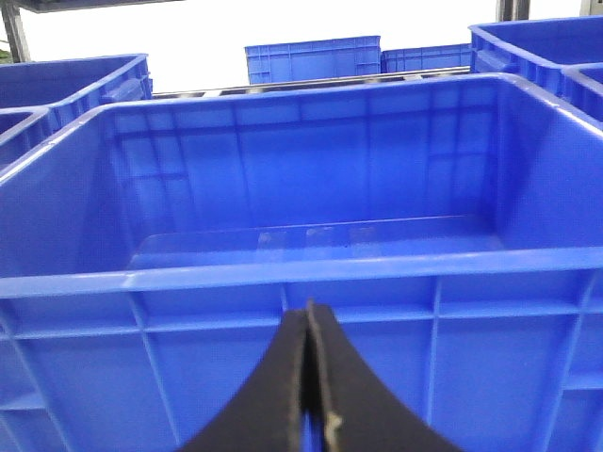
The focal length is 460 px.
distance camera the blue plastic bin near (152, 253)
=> The depth at the blue plastic bin near (152, 253) is 51.2 centimeters.
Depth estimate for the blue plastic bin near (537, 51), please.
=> From the lens, the blue plastic bin near (537, 51) is about 73.5 centimeters away.
